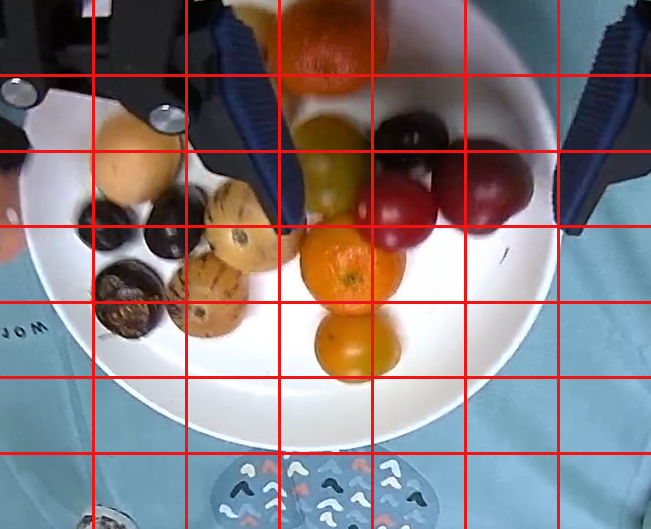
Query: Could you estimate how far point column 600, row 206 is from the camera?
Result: 0.222m
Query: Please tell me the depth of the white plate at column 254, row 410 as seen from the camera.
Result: 0.289m
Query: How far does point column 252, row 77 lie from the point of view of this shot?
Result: 0.091m
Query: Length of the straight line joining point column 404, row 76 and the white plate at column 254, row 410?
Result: 0.188m
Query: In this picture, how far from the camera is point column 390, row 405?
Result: 0.268m
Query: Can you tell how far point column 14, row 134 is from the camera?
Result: 0.148m
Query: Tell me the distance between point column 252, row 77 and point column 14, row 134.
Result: 0.103m
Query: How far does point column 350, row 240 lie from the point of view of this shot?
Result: 0.220m
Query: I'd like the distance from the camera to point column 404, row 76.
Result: 0.216m
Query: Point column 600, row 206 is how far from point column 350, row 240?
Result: 0.114m
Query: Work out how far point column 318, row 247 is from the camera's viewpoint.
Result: 0.225m
